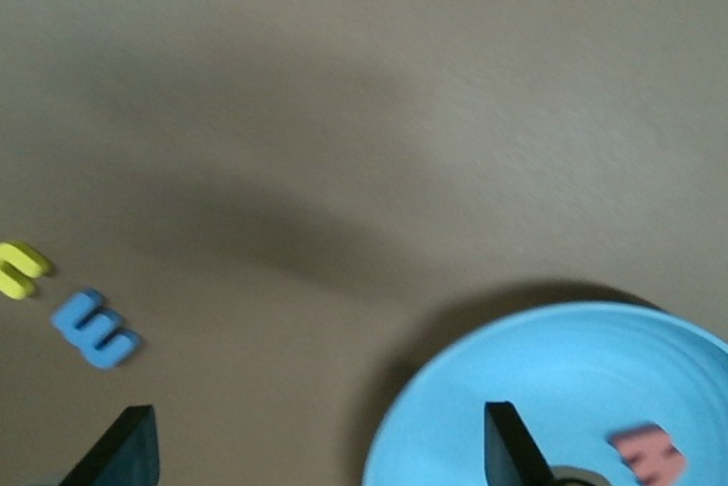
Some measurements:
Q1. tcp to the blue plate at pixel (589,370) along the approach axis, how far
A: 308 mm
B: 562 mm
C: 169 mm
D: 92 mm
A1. D

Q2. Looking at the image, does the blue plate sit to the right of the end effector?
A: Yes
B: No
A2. A

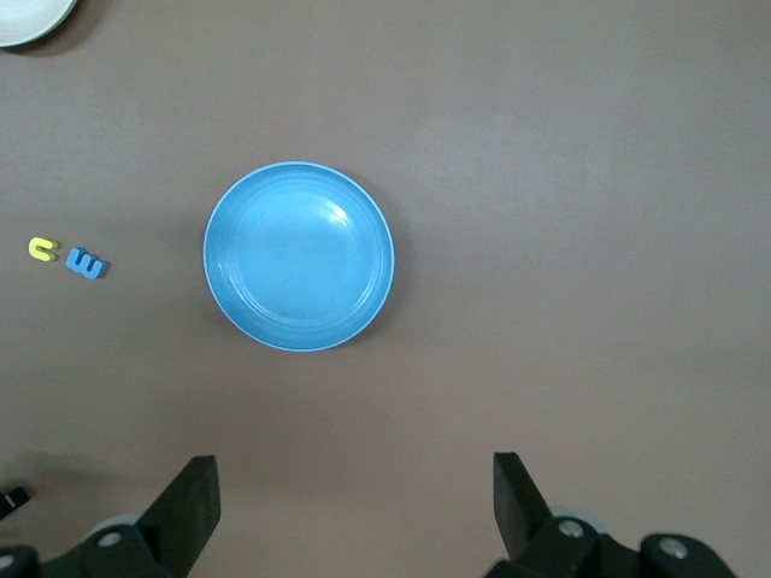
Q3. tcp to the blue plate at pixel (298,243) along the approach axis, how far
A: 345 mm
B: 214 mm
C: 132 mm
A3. A

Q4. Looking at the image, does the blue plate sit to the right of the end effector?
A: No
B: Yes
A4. A

